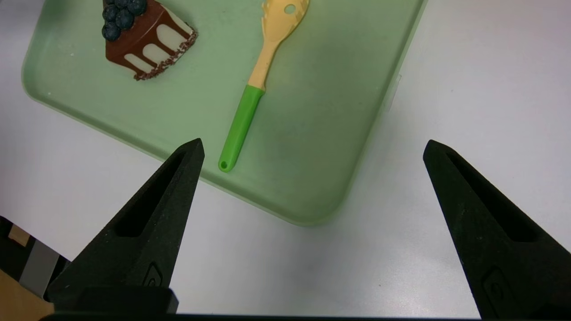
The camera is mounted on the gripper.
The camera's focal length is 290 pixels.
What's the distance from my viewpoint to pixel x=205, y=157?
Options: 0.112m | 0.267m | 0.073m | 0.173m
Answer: 0.267m
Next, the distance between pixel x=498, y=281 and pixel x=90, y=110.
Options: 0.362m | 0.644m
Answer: 0.362m
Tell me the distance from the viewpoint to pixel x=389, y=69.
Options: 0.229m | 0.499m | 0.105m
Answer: 0.229m
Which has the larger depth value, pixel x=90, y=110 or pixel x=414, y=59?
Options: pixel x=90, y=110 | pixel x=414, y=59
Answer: pixel x=90, y=110
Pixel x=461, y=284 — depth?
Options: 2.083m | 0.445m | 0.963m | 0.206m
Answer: 0.206m
